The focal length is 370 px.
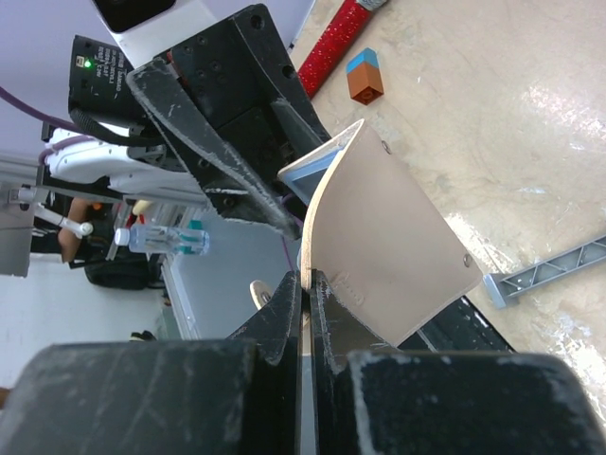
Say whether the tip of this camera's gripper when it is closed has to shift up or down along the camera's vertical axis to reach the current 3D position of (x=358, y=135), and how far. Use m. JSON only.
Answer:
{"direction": "up", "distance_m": 0.058}

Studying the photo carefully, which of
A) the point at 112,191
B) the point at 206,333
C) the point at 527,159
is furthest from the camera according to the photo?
the point at 206,333

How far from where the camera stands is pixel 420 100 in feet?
1.45

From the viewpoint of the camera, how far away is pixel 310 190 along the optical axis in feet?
0.61

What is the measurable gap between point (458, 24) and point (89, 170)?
0.47 meters

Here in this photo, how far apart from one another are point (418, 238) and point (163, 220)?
108.9cm

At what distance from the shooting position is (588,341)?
301mm

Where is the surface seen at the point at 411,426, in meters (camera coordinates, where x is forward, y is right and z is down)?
(0.030, 0.008, 0.015)

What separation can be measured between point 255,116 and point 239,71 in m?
0.03

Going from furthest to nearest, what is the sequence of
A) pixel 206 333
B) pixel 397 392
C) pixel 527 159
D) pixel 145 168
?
1. pixel 206 333
2. pixel 145 168
3. pixel 527 159
4. pixel 397 392

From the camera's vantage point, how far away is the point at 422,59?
44.5 centimetres

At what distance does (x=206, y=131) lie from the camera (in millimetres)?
198

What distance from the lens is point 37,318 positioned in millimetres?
2280

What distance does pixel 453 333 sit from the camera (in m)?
0.39

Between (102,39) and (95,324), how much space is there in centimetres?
235.7

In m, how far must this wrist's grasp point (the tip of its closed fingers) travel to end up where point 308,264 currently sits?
0.02

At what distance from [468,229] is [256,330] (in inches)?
13.75

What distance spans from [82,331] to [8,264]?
1544 mm

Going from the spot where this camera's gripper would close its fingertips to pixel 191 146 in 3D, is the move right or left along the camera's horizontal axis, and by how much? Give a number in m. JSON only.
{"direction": "left", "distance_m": 0.062}

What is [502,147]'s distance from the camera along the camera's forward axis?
0.37 metres

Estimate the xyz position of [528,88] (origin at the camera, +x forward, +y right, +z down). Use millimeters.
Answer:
(351, 208, -138)

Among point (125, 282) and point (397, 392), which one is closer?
point (397, 392)

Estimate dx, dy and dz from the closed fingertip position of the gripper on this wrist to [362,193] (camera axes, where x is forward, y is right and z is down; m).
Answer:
(0.008, 0.023, -0.035)

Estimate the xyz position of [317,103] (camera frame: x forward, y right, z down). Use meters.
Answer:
(0.585, 0.011, -0.204)

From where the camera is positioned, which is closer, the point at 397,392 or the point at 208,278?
the point at 397,392

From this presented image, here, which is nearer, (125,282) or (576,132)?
(576,132)

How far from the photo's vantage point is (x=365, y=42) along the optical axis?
519mm
